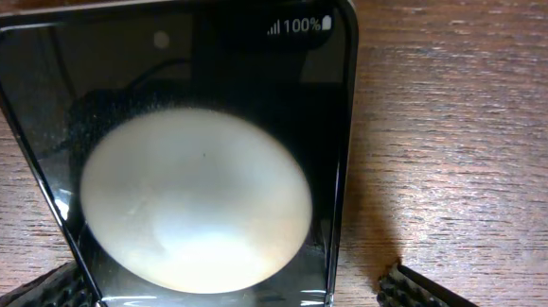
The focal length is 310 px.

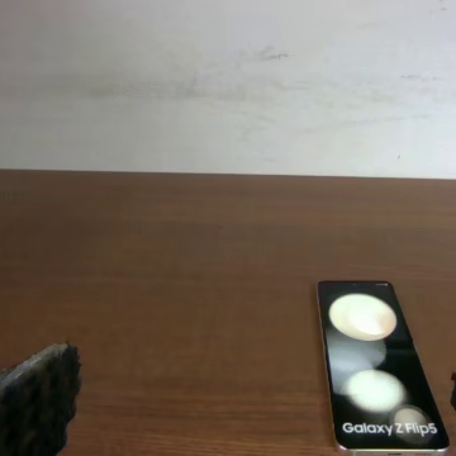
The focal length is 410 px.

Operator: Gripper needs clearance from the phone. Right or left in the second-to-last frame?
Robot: right
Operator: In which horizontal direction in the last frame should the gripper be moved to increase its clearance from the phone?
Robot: left
